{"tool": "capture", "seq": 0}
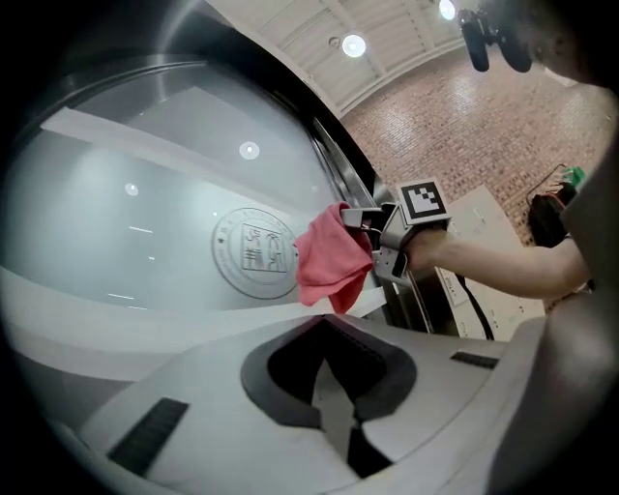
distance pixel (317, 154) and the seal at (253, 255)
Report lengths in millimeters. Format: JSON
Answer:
{"answer_mm": 680}
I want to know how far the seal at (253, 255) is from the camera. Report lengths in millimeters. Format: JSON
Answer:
{"answer_mm": 148}
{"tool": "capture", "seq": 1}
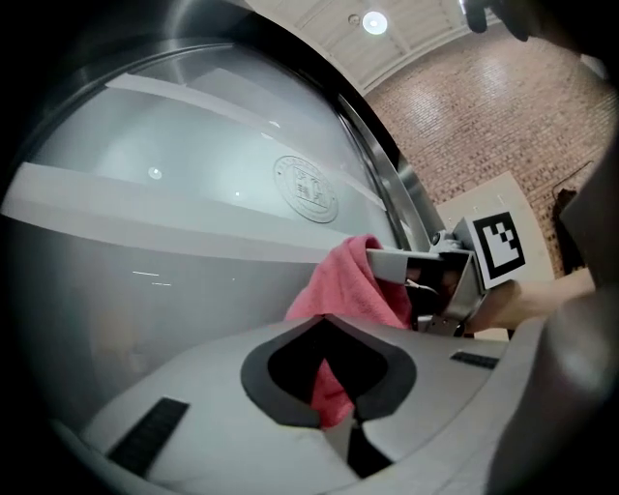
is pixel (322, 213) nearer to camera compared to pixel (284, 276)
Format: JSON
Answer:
{"answer": false}
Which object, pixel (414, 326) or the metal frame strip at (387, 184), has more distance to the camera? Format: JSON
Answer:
{"answer": "metal frame strip at (387, 184)"}
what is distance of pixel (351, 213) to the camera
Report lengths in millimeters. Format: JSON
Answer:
{"answer_mm": 252}
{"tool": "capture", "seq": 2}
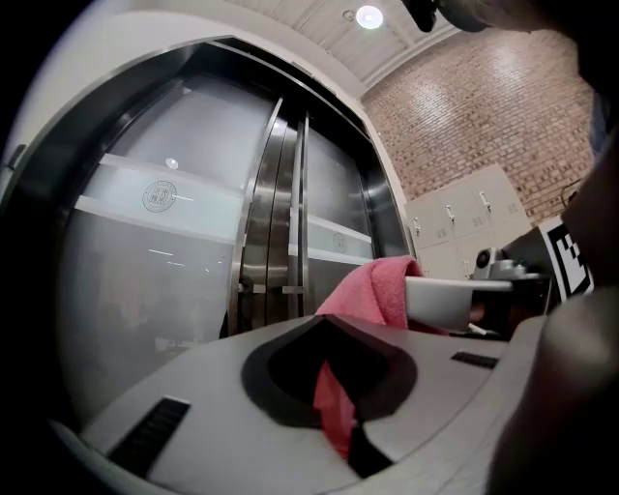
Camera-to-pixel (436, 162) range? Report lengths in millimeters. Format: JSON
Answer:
{"answer_mm": 1245}
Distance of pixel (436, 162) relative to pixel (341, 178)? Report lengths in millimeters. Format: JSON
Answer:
{"answer_mm": 1249}
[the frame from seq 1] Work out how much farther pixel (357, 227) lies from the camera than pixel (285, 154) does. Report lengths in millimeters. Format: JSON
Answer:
{"answer_mm": 69}
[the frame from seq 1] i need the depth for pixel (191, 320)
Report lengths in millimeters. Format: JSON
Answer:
{"answer_mm": 61}
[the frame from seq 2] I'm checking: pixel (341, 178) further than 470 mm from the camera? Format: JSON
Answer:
{"answer": true}
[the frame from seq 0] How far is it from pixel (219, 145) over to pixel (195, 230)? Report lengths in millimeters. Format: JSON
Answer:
{"answer_mm": 157}
